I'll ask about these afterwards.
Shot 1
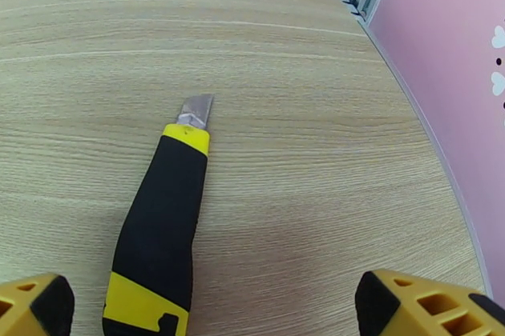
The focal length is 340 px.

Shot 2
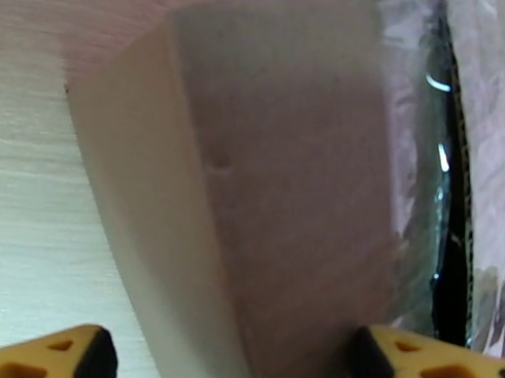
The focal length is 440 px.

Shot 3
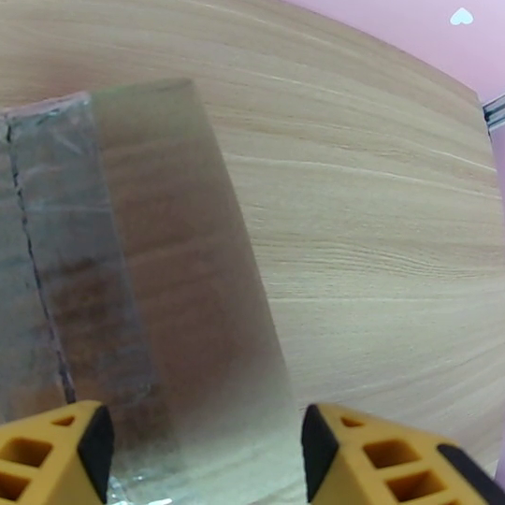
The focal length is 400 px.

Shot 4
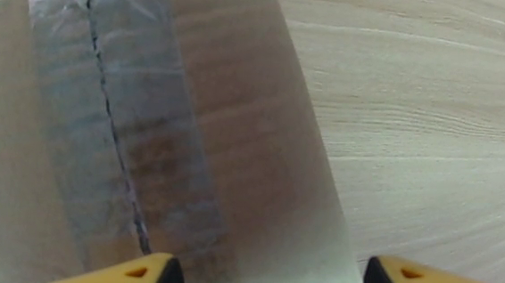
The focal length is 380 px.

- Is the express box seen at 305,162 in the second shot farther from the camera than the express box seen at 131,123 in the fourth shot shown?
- no
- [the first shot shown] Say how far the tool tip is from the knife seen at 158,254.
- about 0.063 m
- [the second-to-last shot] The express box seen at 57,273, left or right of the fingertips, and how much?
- 0.043 m left
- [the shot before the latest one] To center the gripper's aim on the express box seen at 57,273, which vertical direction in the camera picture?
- up
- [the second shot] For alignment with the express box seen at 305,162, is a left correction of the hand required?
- no
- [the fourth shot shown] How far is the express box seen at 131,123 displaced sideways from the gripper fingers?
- 0.045 m left
